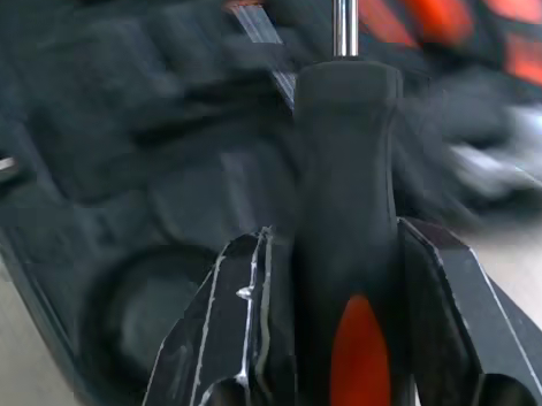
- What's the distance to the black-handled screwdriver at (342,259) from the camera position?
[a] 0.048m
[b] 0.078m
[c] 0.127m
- b
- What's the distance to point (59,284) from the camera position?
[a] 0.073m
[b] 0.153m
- b
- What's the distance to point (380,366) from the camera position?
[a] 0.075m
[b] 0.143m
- a
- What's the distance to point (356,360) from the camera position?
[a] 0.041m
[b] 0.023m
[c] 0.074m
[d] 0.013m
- c
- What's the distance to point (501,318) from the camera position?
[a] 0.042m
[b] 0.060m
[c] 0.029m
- b
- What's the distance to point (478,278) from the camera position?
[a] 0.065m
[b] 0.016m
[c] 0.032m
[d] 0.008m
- a
